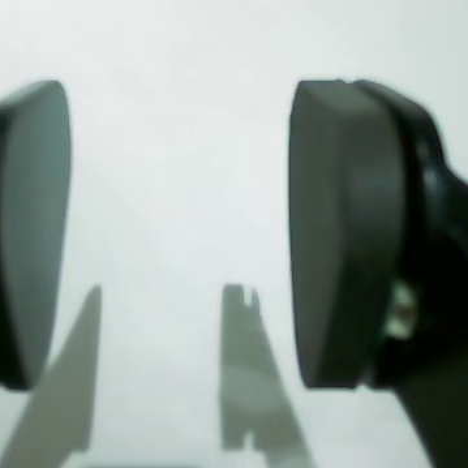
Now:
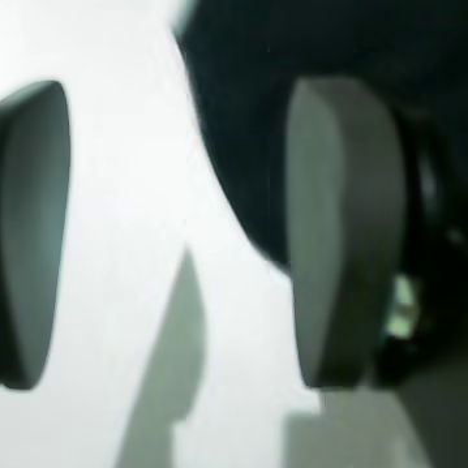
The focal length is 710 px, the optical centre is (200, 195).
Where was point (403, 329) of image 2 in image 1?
on the gripper
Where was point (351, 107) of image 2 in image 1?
on the gripper
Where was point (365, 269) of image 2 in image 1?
on the gripper
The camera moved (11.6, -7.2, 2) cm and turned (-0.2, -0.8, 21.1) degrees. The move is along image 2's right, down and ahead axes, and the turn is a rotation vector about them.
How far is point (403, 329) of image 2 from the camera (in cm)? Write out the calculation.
Match in image 1: it moves with the camera, so can't triangulate
Estimated depth ~ 8.8 cm
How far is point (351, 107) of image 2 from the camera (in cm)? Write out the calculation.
Match in image 1: it moves with the camera, so can't triangulate
Estimated depth ~ 9.0 cm
